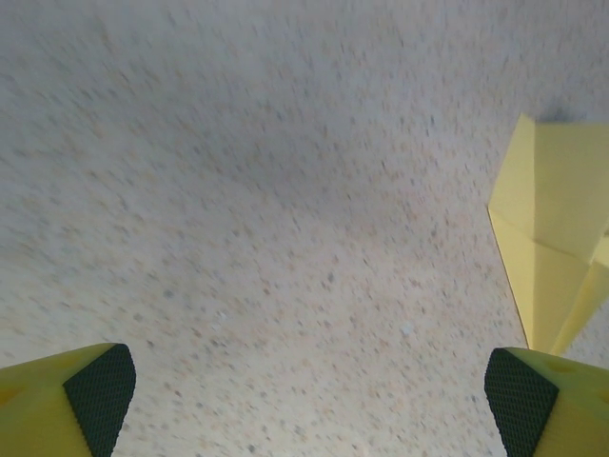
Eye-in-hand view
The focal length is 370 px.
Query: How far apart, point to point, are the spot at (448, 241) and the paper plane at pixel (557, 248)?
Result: ~8.8 cm
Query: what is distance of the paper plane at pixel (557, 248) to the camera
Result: ~27.7 cm
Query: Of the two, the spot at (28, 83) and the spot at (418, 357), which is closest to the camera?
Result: the spot at (28, 83)
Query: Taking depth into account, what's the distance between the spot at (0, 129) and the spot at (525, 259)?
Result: ~34.8 cm
